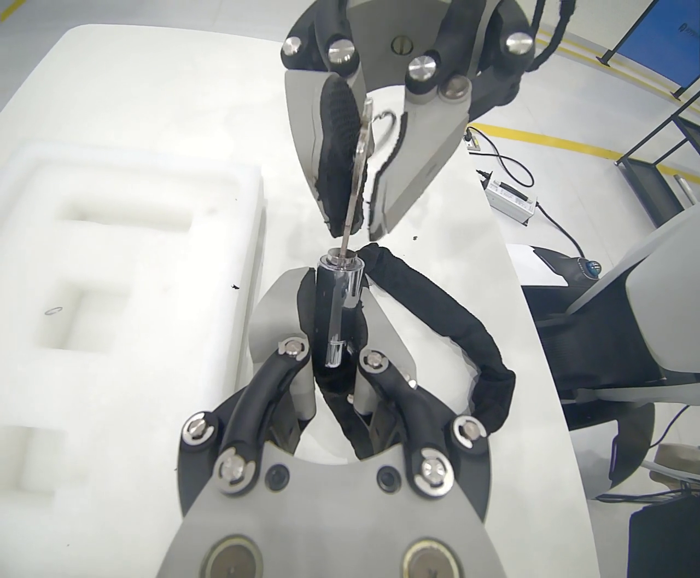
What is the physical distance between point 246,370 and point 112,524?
0.364 ft

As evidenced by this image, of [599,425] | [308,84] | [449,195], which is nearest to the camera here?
[308,84]

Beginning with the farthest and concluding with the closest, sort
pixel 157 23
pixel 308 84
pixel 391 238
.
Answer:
pixel 157 23 > pixel 391 238 > pixel 308 84

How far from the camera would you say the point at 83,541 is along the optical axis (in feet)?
0.388

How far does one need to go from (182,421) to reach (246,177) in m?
0.192

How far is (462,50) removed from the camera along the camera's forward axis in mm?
75

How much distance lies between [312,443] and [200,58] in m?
0.496

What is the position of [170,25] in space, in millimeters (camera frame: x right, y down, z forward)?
(-962, -1568, 1381)

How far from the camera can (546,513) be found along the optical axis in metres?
0.202

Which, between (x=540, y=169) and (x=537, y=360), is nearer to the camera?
(x=537, y=360)

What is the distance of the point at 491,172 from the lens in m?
1.203

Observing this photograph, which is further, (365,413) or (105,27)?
(105,27)

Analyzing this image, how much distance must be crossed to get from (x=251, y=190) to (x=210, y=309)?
10.9cm

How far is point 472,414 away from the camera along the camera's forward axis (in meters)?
0.216

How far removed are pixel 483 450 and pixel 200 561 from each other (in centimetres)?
6.9

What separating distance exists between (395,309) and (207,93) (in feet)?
1.159

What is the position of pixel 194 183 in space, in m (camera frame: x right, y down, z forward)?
(-0.120, -0.094, 0.219)

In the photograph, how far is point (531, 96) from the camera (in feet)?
5.670

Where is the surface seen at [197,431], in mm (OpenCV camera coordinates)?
(-38, 38, 70)

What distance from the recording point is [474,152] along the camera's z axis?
4.416ft

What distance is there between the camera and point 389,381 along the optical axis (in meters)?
0.078

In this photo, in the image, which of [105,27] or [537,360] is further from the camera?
[105,27]

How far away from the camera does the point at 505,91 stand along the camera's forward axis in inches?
3.28
